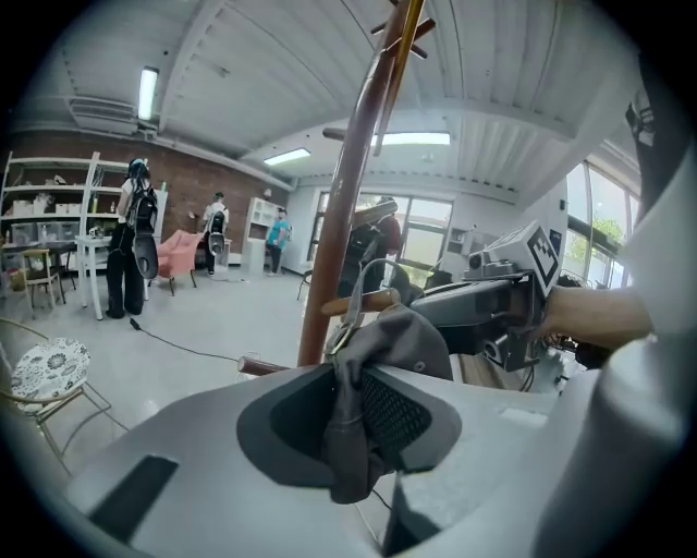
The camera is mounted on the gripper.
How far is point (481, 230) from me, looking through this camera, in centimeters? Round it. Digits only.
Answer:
256
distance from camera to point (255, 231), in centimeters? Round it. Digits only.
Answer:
406
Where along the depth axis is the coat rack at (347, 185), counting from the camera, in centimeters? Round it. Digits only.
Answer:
17
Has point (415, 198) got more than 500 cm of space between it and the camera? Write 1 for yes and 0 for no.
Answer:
0
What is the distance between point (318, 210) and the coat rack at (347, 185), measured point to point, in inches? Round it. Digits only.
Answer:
190
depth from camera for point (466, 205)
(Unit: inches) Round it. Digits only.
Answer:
105
